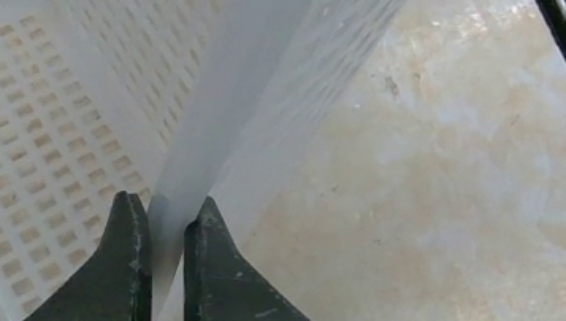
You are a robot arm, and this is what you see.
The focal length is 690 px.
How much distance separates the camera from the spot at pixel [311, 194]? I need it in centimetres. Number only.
33.3
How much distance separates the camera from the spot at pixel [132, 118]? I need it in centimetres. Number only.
29.6
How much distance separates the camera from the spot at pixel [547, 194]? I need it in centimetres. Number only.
32.7
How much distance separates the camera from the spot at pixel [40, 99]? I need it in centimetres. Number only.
28.7
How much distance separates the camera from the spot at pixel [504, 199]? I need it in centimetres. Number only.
32.7
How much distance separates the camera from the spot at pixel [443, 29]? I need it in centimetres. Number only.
34.7
